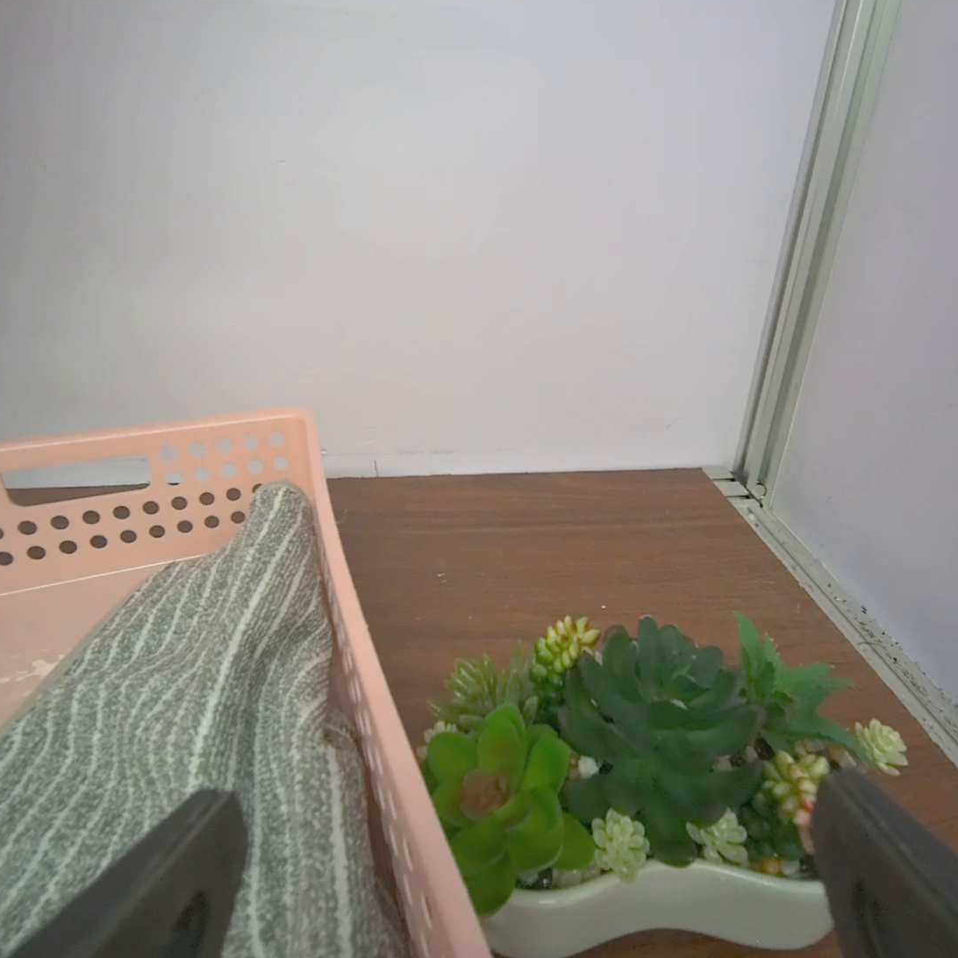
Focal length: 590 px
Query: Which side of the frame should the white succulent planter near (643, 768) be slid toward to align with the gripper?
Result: Left
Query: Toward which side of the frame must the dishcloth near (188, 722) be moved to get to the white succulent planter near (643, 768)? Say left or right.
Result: Right
